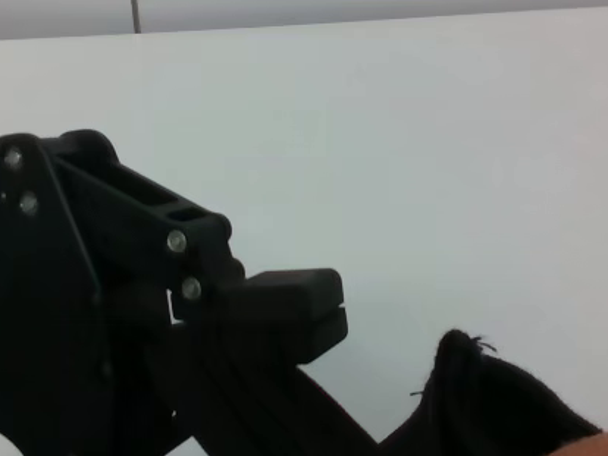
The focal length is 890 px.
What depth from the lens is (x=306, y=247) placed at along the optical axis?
0.506 m

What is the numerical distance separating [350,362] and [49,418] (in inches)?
10.93

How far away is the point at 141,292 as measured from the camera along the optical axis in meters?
0.177

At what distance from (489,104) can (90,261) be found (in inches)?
18.74

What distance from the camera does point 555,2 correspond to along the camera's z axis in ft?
2.299

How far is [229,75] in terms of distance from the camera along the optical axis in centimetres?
62.4

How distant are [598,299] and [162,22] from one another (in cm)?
36.9

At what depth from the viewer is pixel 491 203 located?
1.773 ft

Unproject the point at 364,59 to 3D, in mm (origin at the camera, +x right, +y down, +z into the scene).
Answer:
(43, -120, 646)

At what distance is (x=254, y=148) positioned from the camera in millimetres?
568

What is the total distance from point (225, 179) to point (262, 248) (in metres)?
0.064

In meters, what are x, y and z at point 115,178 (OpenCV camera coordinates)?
(-0.040, -0.011, 0.187)

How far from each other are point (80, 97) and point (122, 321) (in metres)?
0.452

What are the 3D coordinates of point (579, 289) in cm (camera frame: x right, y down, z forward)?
(14.9, 3.4, 49.3)

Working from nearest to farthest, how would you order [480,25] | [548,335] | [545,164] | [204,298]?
1. [204,298]
2. [548,335]
3. [545,164]
4. [480,25]

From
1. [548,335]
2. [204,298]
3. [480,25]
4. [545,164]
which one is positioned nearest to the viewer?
[204,298]

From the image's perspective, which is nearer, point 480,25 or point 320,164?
point 320,164

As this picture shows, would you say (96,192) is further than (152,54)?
No

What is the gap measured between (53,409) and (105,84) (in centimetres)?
45.8

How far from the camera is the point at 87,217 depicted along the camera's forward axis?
17.7 cm

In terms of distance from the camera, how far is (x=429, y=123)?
0.594 metres

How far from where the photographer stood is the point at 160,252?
171 mm

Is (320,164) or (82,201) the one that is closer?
(82,201)
